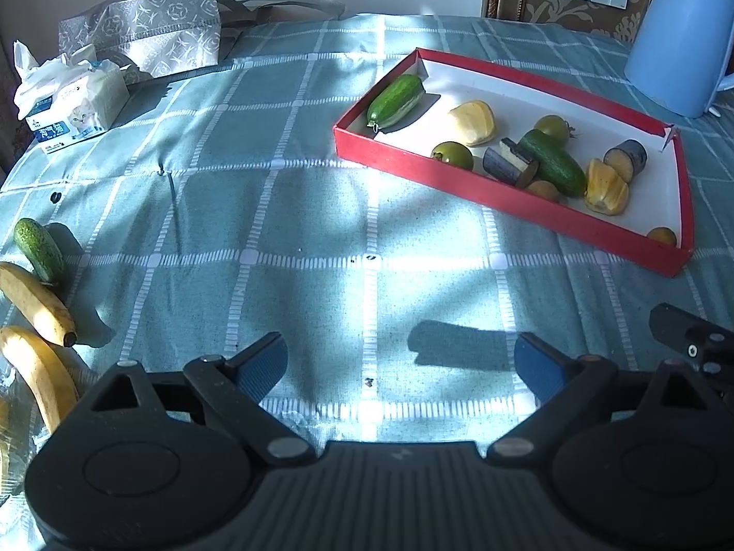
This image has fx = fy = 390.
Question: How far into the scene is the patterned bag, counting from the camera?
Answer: 41.2 cm

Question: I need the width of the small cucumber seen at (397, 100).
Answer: 3.2 cm

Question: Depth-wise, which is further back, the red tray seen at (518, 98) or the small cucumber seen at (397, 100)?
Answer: the red tray

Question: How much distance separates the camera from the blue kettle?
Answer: 37.8 cm

